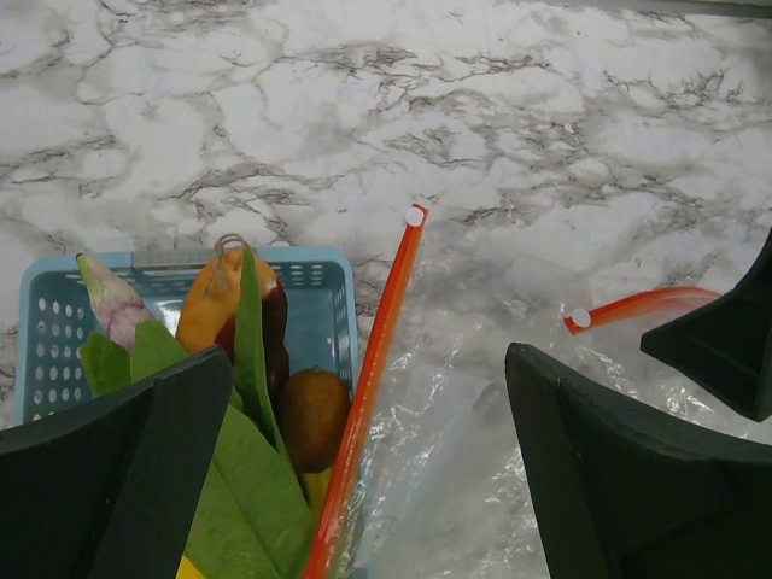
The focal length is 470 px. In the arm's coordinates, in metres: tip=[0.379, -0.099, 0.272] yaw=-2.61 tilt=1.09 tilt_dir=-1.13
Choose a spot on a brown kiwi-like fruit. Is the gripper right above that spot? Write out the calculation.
Brown kiwi-like fruit: pixel (314, 416)
Where the gripper would land: (334, 376)
Gap right in the image ≈ -0.012 m
Gap up in the image ≈ -0.025 m
Image right, in the arm's axes = (cos(yaw), sin(yaw)) = (cos(-2.61), sin(-2.61)) = (-0.862, -0.507)
Image up, in the arm's axes = (-sin(yaw), cos(yaw)) = (0.507, -0.862)
Move = gap right * image right + gap up * image up = -0.012 * (-0.862, -0.507) + (-0.025) * (0.507, -0.862) = (-0.002, 0.028) m
Target = tip + move = (0.379, -0.099) + (-0.002, 0.028) = (0.377, -0.071) m
Distance to move = sqrt((-0.002)^2 + 0.028^2) = 0.028 m
Lined up (within 0.02 m)? 0.028 >= 0.02, so no
